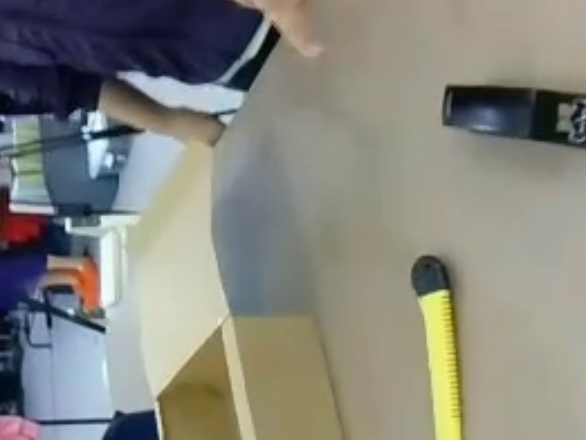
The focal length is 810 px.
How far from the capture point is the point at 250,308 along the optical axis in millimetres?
867

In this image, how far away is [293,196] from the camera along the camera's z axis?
2.575 feet

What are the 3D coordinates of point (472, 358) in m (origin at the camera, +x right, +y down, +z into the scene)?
(0.125, 0.094, 0.549)

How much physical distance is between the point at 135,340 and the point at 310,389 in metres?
0.58

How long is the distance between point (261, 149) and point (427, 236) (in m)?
0.29

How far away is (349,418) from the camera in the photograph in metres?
0.68

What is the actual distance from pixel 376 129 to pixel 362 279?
125mm

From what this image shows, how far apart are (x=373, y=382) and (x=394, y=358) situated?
1.41 inches

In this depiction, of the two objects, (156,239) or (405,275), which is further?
(156,239)

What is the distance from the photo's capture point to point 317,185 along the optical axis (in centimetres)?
74.5

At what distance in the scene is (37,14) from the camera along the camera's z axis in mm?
800

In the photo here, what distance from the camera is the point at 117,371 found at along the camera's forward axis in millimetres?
1294

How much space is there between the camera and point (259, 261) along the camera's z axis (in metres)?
0.85

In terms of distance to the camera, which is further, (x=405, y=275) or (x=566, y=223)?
(x=405, y=275)

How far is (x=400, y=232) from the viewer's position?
2.063ft

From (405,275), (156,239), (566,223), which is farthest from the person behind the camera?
(156,239)

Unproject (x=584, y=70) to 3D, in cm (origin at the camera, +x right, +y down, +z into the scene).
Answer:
(17.7, -9.1, 46.6)

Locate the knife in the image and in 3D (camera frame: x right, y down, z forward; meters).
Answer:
(438, 360), at (0.104, 0.097, 0.562)
